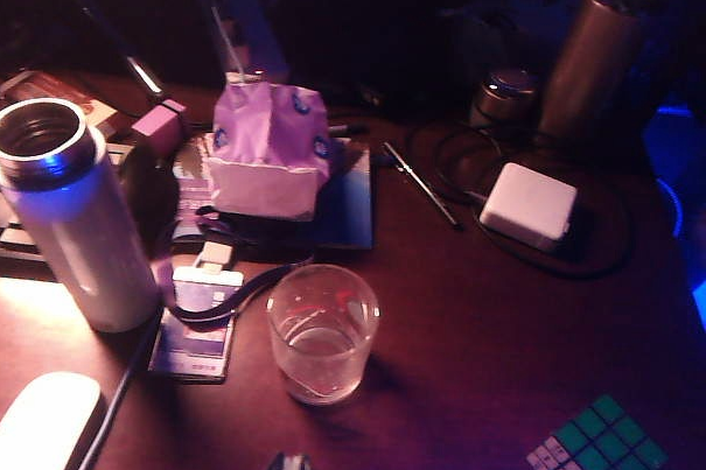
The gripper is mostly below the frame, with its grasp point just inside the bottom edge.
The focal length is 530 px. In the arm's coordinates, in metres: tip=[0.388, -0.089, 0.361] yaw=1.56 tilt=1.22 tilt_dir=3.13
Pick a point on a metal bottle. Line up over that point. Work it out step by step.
Metal bottle: at (54, 173)
Spot straight below the gripper: below the picture
Gap right in the picture ≈ -0.158 m
Gap up in the picture ≈ 0.200 m
Picture right, in the arm's axes = (cos(yaw), sin(yaw)) = (cos(1.56), sin(1.56)) = (0.011, 1.000)
Picture up, in the arm's axes = (-sin(yaw), cos(yaw)) = (-1.000, 0.011)
Move = gap right × picture right + gap up × picture up = -0.158 × (0.011, 1.000) + 0.200 × (-1.000, 0.011) = (-0.202, -0.156) m
New position = tip + move = (0.388, -0.089) + (-0.202, -0.156) = (0.186, -0.245) m
Distance to move = √((-0.202)² + (-0.156)²) = 0.255 m
Already lined up (within 0.02 m)? 0.255 ≥ 0.02, so no
